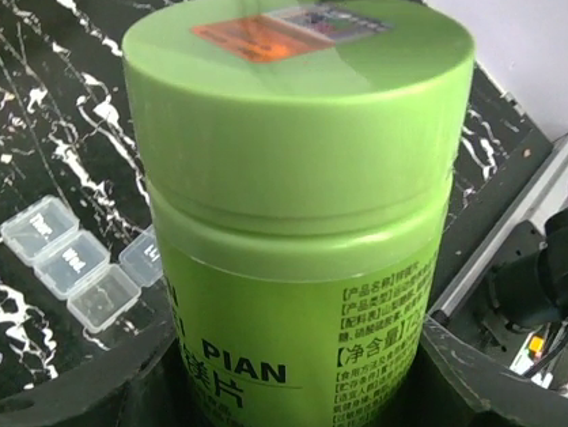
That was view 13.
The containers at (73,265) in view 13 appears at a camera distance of 327 millimetres.
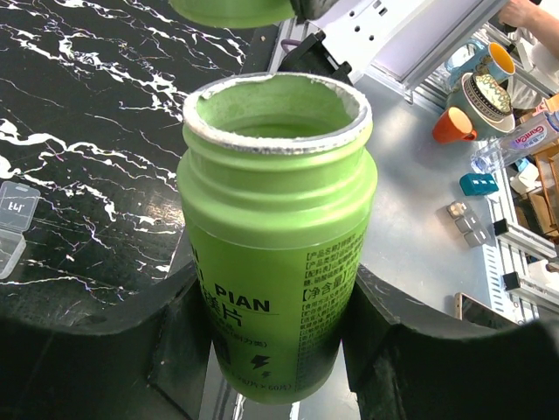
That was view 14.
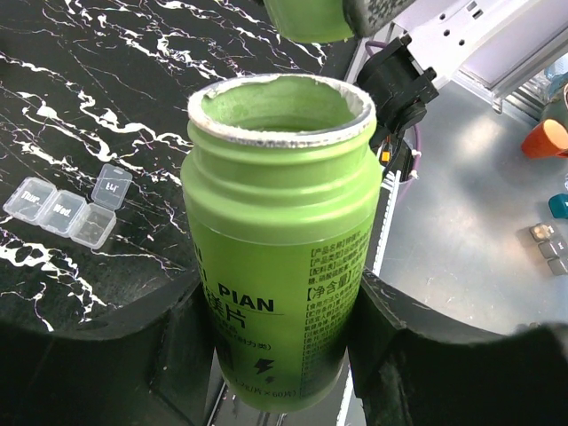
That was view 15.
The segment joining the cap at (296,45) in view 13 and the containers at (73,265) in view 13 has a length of 290 millimetres.
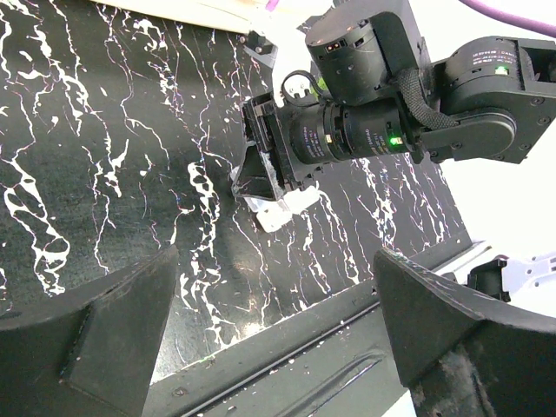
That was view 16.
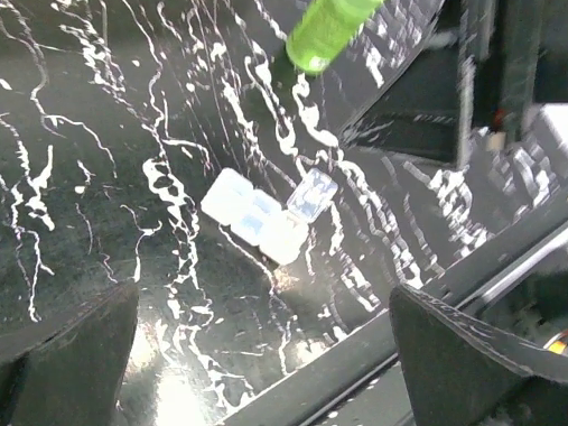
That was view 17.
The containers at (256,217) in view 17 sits 346 millimetres from the camera.
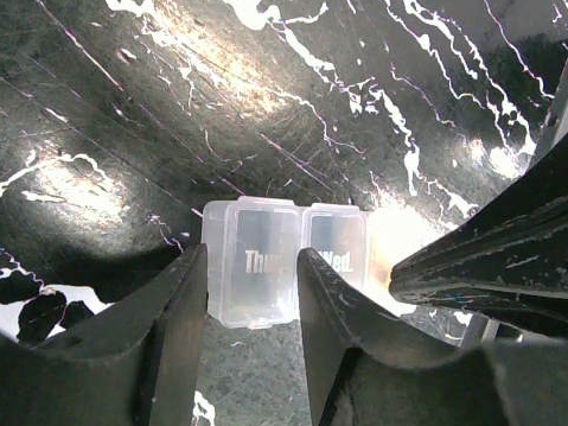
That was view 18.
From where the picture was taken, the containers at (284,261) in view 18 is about 149 millimetres away.
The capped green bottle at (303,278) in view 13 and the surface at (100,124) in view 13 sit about 362 millimetres from each other.
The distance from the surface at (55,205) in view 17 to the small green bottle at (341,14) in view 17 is 281 millimetres.
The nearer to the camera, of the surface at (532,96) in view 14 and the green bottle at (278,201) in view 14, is the green bottle at (278,201) in view 14.
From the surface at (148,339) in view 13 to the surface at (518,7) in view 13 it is 664 millimetres.
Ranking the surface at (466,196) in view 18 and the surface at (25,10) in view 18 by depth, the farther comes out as the surface at (466,196) in view 18.
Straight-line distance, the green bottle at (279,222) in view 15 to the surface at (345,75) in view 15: 554 millimetres.
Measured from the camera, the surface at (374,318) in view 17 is 392 millimetres away.
